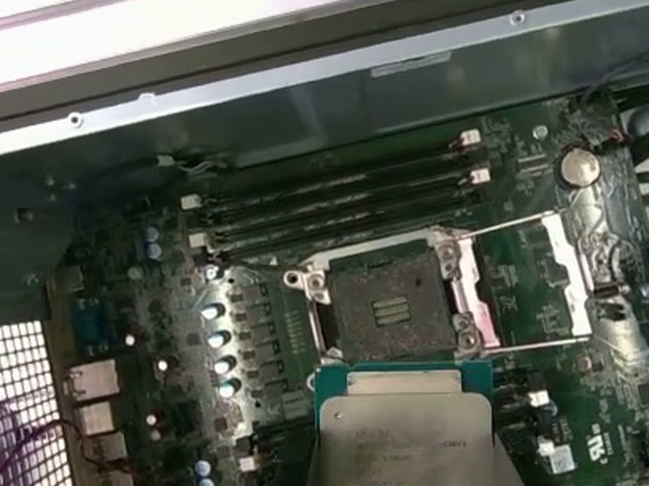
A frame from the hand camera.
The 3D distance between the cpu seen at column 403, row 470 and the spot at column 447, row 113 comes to 214 mm.
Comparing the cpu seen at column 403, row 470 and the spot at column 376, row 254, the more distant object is the spot at column 376, row 254.
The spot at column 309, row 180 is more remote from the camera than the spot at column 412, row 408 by 179 mm.
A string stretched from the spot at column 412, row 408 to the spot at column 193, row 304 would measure 206 mm.
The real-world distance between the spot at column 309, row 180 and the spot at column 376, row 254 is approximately 53 mm.
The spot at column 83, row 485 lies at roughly 312 mm from the camera.
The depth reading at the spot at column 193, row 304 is 342 mm.
